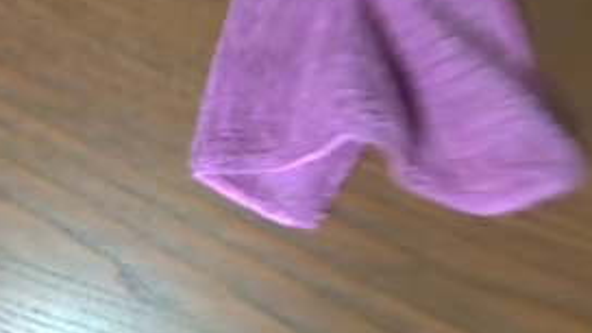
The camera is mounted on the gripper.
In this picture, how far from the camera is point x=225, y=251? I'd say 290 millimetres.
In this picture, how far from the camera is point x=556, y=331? I'd say 280 millimetres.
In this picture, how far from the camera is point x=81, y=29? I'd say 294 millimetres.
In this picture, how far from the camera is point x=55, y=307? I'd say 296 millimetres.
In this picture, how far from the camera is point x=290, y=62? I'd say 286 millimetres.
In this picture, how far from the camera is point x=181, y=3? I'd say 290 millimetres.
